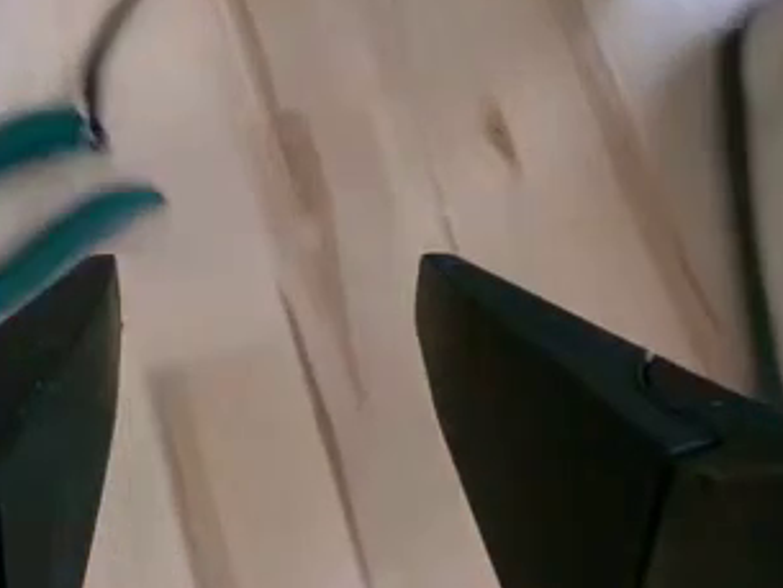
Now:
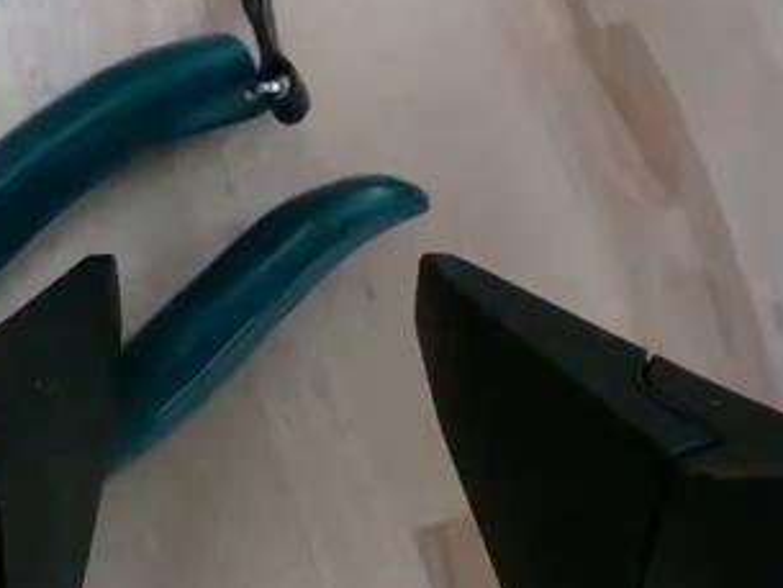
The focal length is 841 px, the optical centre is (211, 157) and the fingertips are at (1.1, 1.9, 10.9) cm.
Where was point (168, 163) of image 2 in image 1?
[31, 168]
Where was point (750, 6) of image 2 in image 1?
[369, 109]
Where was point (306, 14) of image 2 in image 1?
[119, 96]
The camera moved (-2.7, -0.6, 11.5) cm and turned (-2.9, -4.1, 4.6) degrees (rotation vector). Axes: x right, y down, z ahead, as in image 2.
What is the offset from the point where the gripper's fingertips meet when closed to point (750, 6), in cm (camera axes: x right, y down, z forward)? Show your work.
Same point in image 1: (369, 109)
Lens distortion: small
Without the rotation = (369, 109) rotated by (2.9, 4.1, -4.6) degrees = (427, 50)
Disparity in x = 427 - 750 = -323 px
Pixels from centre = 427 - 211 = 216 px
Depth = (focal length × move right - pixels from centre × move ahead) / disparity = (841 × (-2.7) - 216 × 11.5) / (-323) = (-2270.7 - 2484) / (-323) = -4754.7 / (-323) = 14.7 cm
Right of the camera ≈ 9.6 cm
Down from the camera ≈ -2.7 cm
Offset = (right, down, depth) - fingertips = (9.6, -2.7, 14.7) - (1.1, 1.9, 10.9) = (8.5, -4.6, 3.8) cm
Between the fingers? no
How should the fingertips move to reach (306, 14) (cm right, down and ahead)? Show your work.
Same point in image 1: (119, 96)
Lens distortion: small
Without the rotation = (119, 96) rotated by (2.9, 4.1, -4.6) degrees = (173, 59)
Disparity in x = 173 - 306 = -133 px
Pixels from centre = 173 - 211 = -38 px
Depth = (focal length × move right - pixels from centre × move ahead) / disparity = (841 × (-2.7) - (-38) × 11.5) / (-133) = (-2270.7 - (-437)) / (-133) = -1833.7 / (-133) = 13.8 cm
Right of the camera = (x - centre x) × depth / focal length = (306 - 211) × 13.8 / 841 = 1.6 cm
Down from the camera = (y - centre y) × depth / focal length = (14 - 157) × 13.8 / 841 = -2.3 cm
Offset = (right, down, depth) - fingertips = (1.6, -2.3, 13.8) - (1.1, 1.9, 10.9) = (0.5, -4.2, 2.9) cm
Between the fingers? no
